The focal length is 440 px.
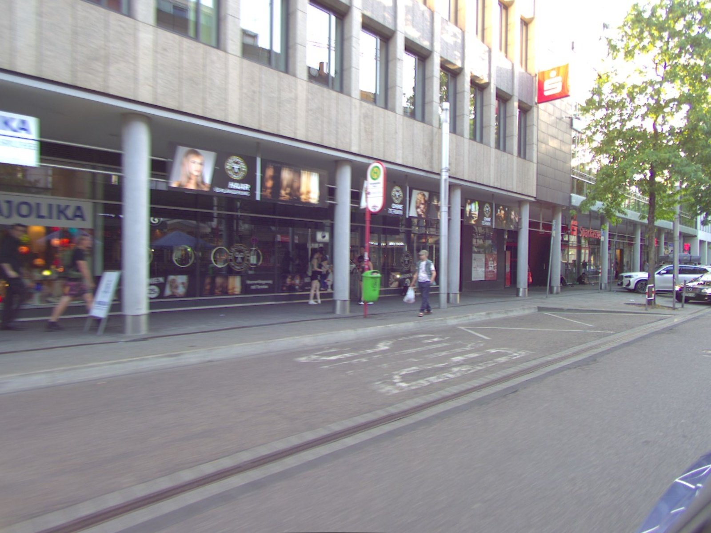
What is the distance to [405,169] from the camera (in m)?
12.7

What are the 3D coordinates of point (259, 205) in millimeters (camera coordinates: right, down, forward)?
(-3738, -2277, 16884)

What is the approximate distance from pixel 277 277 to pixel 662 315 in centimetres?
1178

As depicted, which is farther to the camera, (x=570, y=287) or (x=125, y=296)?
(x=570, y=287)

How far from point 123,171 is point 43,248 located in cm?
598

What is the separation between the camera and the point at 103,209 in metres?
10.3

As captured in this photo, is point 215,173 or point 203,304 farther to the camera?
point 203,304

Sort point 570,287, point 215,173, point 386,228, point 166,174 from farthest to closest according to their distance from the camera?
point 570,287 → point 386,228 → point 215,173 → point 166,174

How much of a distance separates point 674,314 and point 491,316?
266 inches

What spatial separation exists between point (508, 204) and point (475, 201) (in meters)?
2.38

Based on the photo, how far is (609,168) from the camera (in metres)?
16.6

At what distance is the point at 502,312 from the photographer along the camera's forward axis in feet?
40.7

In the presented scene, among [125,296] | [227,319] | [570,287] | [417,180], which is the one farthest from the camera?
[570,287]

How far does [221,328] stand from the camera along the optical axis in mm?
8448

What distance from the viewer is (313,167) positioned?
1248cm

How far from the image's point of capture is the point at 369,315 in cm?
1083

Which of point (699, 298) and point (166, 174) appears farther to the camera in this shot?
point (699, 298)

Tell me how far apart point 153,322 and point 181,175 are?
9.69 ft

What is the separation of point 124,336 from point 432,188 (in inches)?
382

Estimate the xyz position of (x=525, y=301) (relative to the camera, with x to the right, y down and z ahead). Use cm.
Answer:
(575, 114, 1530)

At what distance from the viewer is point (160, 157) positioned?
26.6 ft

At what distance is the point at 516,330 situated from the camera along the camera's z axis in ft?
32.9

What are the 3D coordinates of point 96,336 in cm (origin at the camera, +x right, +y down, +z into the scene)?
(-440, 115, 730)
